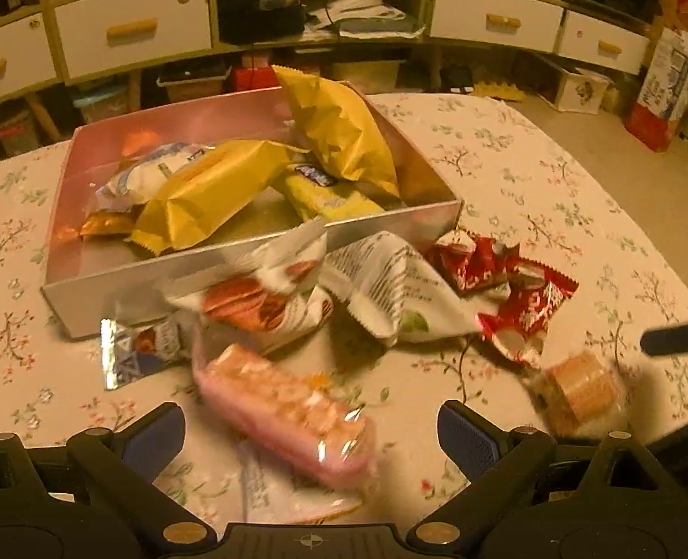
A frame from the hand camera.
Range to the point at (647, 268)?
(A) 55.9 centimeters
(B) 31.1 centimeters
B
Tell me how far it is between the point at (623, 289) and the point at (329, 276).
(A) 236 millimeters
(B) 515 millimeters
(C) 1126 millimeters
A
